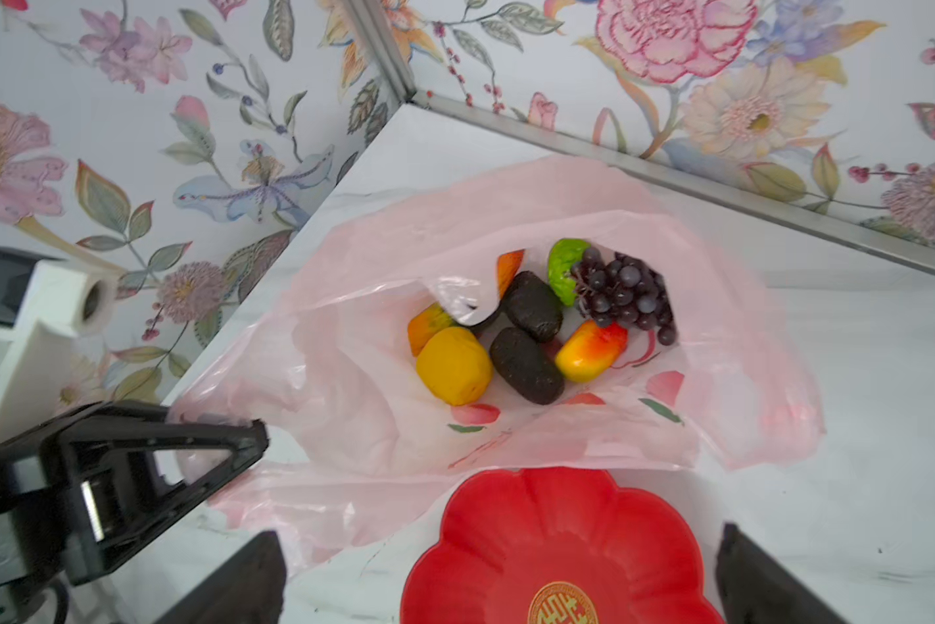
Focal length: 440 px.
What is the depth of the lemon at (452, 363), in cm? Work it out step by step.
Physical size: about 7.4 cm
Edge pixels: (432, 337), (479, 398)
Size in the image = sqrt((479 - 432)^2 + (398 - 337)^2) = 77 px
Distance = focal length * physical size / size in the image = 440 * 7.4 / 77 = 42.3 cm
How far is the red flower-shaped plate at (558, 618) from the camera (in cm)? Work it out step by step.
Physical size: about 23.4 cm
Edge pixels: (403, 594), (701, 594)
Size in the image = 701 - 403 = 298 px
Distance = focal length * physical size / size in the image = 440 * 23.4 / 298 = 34.6 cm
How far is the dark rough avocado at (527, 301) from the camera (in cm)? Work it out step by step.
Physical size: about 6.9 cm
Edge pixels: (508, 287), (560, 326)
Size in the image = sqrt((560 - 508)^2 + (326 - 287)^2) = 65 px
Distance = focal length * physical size / size in the image = 440 * 6.9 / 65 = 46.7 cm
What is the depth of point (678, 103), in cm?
49.9
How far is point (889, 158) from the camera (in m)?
0.420
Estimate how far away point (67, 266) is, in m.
0.207
